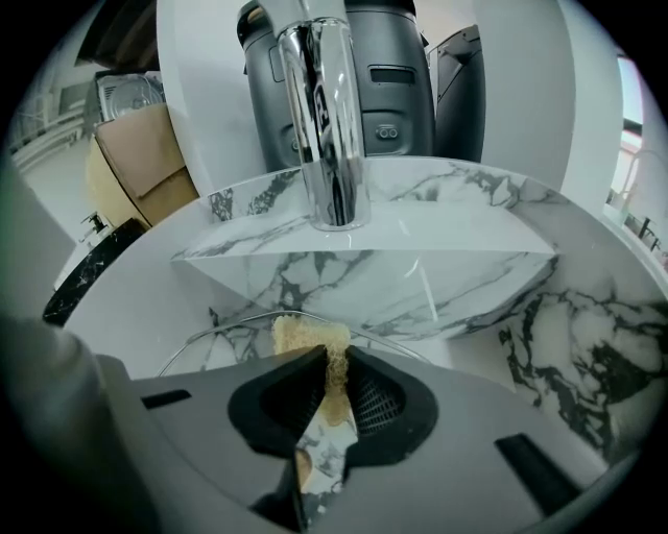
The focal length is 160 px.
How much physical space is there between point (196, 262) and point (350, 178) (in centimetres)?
15.4

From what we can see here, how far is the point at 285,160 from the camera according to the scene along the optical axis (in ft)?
1.313

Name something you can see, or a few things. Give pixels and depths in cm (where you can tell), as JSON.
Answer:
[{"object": "chrome tap", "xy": [328, 114]}, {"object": "yellow sponge", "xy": [306, 335], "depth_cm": 10.8}]

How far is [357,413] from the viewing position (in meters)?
0.086

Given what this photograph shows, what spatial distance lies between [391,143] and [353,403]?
513 mm

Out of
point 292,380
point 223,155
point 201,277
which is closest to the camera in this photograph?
point 292,380

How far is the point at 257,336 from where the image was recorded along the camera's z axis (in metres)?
0.193

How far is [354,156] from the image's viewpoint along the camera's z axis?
0.275 ft

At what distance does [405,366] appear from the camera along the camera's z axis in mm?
72

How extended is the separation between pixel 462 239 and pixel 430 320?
81 millimetres

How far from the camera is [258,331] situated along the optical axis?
0.198m

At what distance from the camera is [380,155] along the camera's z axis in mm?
366

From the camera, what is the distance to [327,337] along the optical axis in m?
0.106

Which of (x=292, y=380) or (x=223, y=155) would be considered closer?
(x=292, y=380)

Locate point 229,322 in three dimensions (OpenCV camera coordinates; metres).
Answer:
(-0.162, 0.083, 0.206)

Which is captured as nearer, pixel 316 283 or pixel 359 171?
pixel 359 171

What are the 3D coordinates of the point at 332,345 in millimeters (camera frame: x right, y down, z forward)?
(-2, 53, 102)

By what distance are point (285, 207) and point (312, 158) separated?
8.1 centimetres
